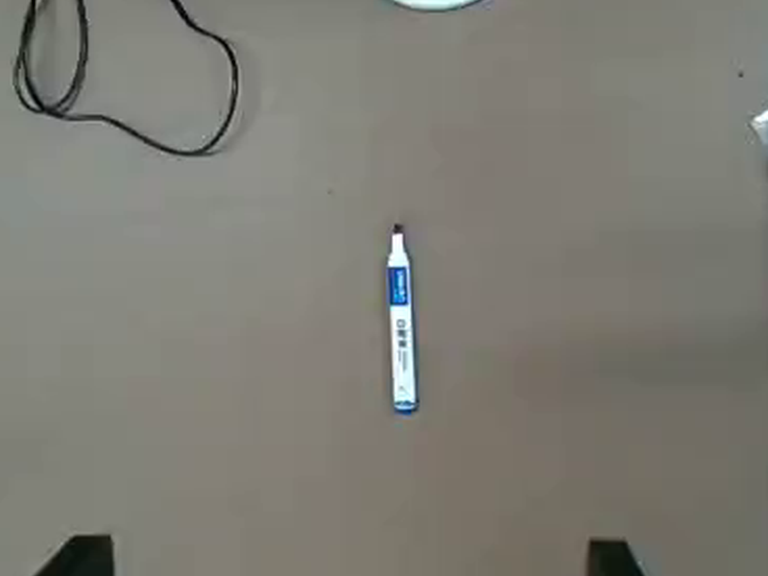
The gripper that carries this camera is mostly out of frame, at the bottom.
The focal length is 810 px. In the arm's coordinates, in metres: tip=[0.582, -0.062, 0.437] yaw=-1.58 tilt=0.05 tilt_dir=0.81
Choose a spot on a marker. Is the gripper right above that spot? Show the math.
Marker: at (397, 268)
Where the gripper would land: (418, 303)
Error right in the picture ≈ -0.015 m
Error up in the picture ≈ 0.026 m
Picture right, in the arm's axes = (cos(yaw), sin(yaw)) = (cos(-1.58), sin(-1.58)) = (-0.009, -1.000)
Picture up, in the arm's axes = (-sin(yaw), cos(yaw)) = (1.000, -0.009)
Move = error right * picture right + error up * picture up = -0.015 * (-0.009, -1.000) + 0.026 * (1.000, -0.009) = (0.026, 0.015) m
Goal = tip + move = (0.582, -0.062) + (0.026, 0.015) = (0.608, -0.047) m
Distance to move = sqrt(0.026^2 + 0.015^2) = 0.030 m
Lined up (within 0.02 m)? 0.030 >= 0.02, so no
